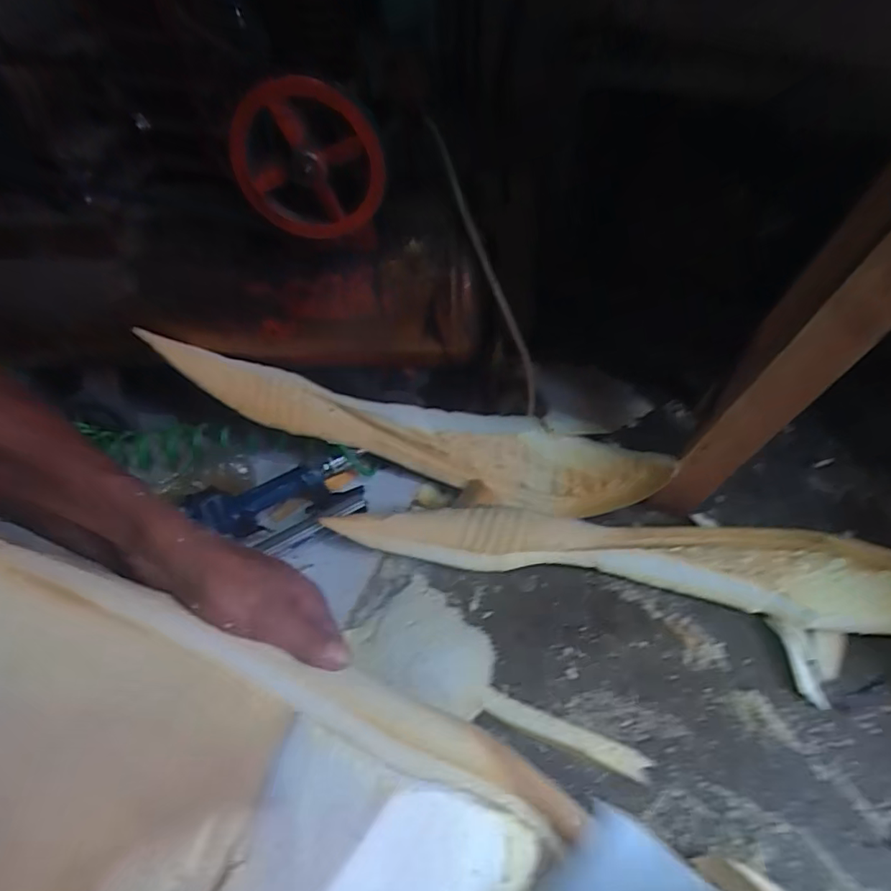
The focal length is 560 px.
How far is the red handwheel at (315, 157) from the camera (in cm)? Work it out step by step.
Opposite edges: (306, 75), (306, 239)
Physical span ≈ 16.4 cm
Span in the image = 239 − 75 = 164 px
Depth = focal length × physical span / span in the image = 560 × 16.4 / 164 = 56.0 cm
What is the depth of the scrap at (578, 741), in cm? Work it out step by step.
Opposite edges: (483, 698), (647, 771)
Physical span ≈ 18.2 cm
Span in the image = √((647 − 483)² + (771 − 698)²) = 180 px
Depth = focal length × physical span / span in the image = 560 × 18.2 / 180 = 56.6 cm
